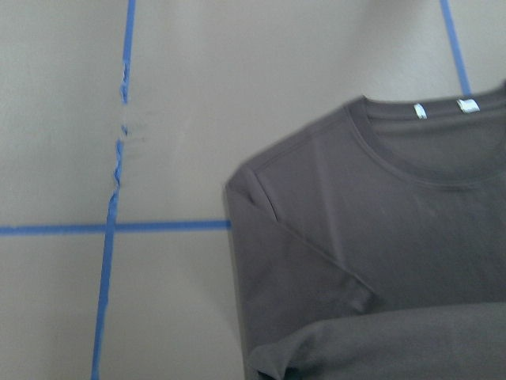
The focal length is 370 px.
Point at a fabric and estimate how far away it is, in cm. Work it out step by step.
Pixel: (371, 213)
Edge pixels: (360, 97), (387, 311)
Apparent size = √((387 − 360)² + (311 − 97)²) = 216 px
Actual size ≈ 23.4 cm
Distance = focal length × actual size ÷ apparent size = 370 × 23.4 ÷ 216 = 40.1 cm
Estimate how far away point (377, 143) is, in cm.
40.7
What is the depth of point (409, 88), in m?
0.427
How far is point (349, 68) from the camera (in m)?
0.438
